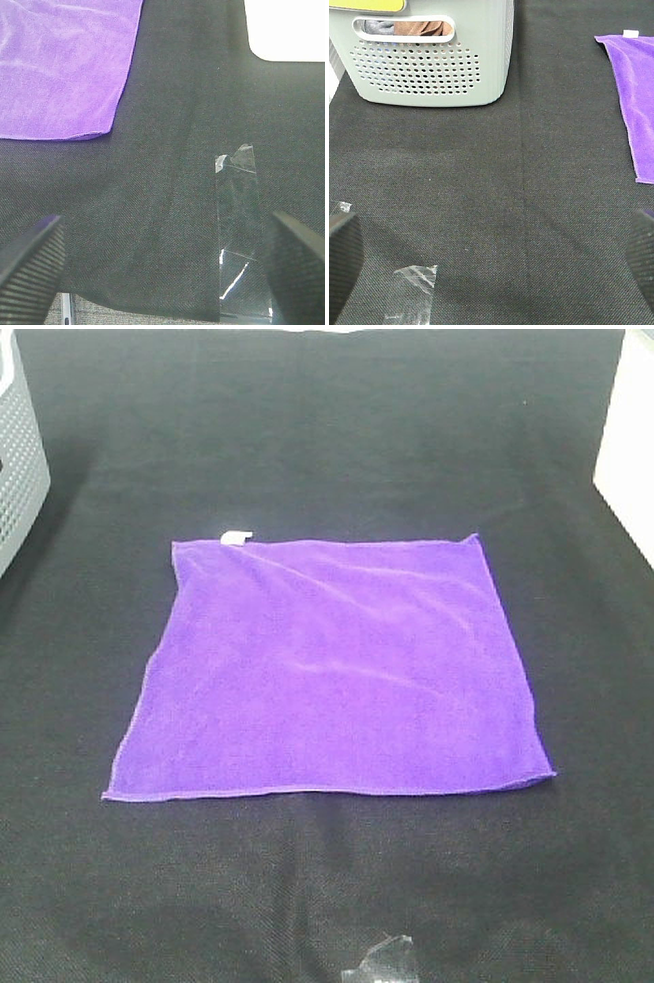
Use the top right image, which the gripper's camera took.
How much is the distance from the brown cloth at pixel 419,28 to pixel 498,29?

The vector from the brown cloth at pixel 419,28 to pixel 498,29 has a length of 9 cm.

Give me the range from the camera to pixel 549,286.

In camera coordinates, pixel 549,286 has a depth of 35 cm.

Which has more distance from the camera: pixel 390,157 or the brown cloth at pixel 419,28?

Between the brown cloth at pixel 419,28 and pixel 390,157, the greater distance from the camera belongs to pixel 390,157.

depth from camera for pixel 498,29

The depth of pixel 498,29 is 40 cm.

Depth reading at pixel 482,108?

From where the picture was taken, pixel 482,108 is about 50 cm away.

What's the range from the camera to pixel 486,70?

From the look of it, pixel 486,70 is 44 cm from the camera.

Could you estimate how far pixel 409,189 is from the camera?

Along the camera's viewing axis, pixel 409,189 is 42 cm out.

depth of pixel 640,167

Pixel 640,167 sits 43 cm from the camera.

